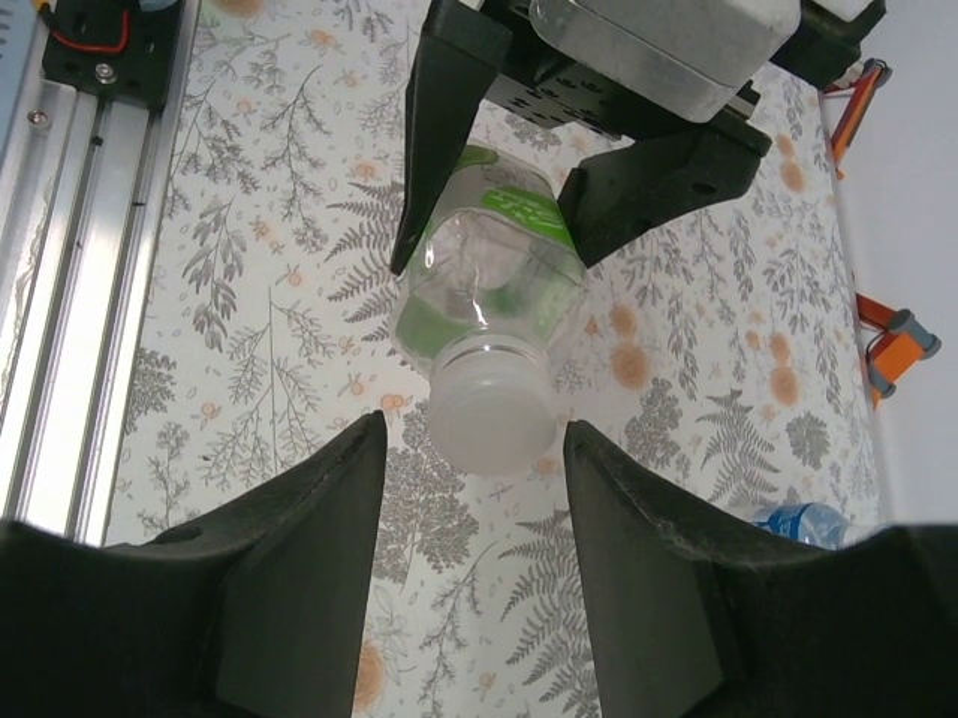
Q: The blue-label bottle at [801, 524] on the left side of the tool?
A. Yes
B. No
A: B
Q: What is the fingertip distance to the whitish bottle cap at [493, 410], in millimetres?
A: 8 millimetres.
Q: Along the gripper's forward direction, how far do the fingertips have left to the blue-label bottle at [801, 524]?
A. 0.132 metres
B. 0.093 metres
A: B
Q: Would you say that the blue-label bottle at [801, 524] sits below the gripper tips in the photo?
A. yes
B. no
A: A
